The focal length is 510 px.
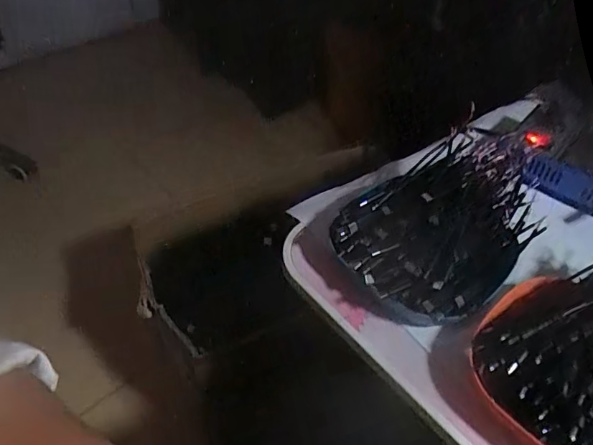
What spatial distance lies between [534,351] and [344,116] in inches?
23.52

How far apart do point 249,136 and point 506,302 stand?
51.6 centimetres

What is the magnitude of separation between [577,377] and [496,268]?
0.107 metres

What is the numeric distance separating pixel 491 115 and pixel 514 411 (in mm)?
385

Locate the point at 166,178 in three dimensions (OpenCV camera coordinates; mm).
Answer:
(-229, -78, 890)

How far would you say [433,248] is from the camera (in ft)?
1.219

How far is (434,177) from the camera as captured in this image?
1.344ft

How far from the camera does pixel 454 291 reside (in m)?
0.364

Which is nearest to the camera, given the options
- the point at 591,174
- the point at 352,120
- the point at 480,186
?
the point at 480,186

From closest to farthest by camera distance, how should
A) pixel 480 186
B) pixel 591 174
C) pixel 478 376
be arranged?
pixel 478 376 → pixel 480 186 → pixel 591 174

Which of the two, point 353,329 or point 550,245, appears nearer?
point 353,329

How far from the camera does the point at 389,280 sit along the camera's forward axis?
37.2cm

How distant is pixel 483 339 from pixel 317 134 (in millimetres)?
537

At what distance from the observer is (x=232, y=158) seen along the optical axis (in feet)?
2.788

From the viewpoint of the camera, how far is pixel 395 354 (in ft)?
1.217

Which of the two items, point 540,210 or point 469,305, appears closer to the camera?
point 469,305

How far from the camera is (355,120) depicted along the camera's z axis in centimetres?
86.5

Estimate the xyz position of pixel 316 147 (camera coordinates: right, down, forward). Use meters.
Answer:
(0.033, -0.125, 0.841)

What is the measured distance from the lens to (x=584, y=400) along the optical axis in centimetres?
29.1

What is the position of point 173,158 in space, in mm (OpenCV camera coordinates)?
(-201, -104, 827)

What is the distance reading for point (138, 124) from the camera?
73.0 centimetres

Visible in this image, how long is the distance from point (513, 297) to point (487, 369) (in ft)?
0.256

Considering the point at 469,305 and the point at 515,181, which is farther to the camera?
the point at 515,181
